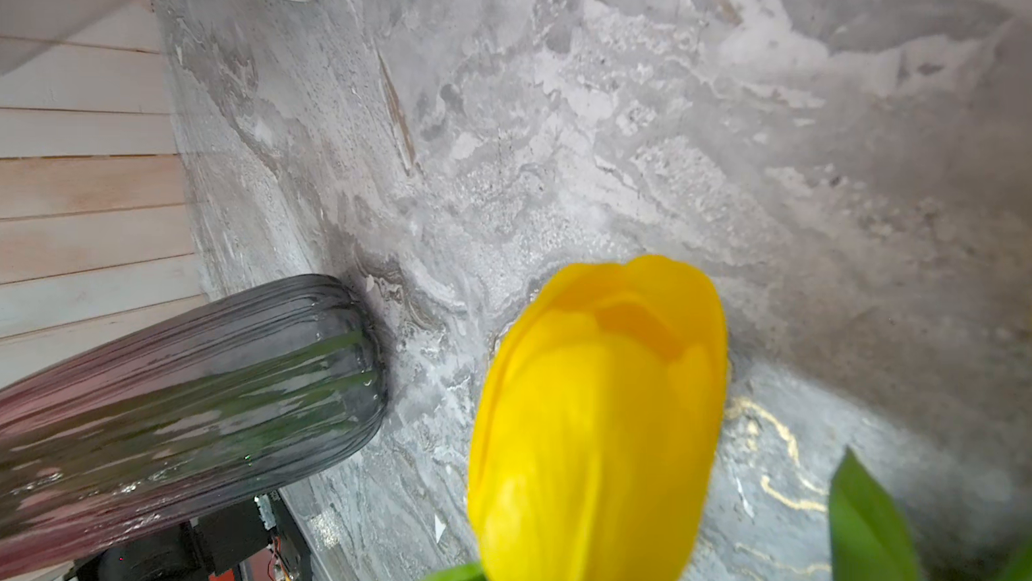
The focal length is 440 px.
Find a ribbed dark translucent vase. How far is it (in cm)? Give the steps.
Position in the image: (238, 396)
Edges: (128, 336), (193, 516)
Apparent size = sqrt((193 - 128)^2 + (516 - 336)^2) = 191 px
Real size: about 8.0 cm
Depth = focal length * real size / apparent size = 440 * 8.0 / 191 = 18.4 cm
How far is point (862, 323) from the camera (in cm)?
9.2
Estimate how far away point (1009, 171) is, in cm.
7.4
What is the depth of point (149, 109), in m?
0.556
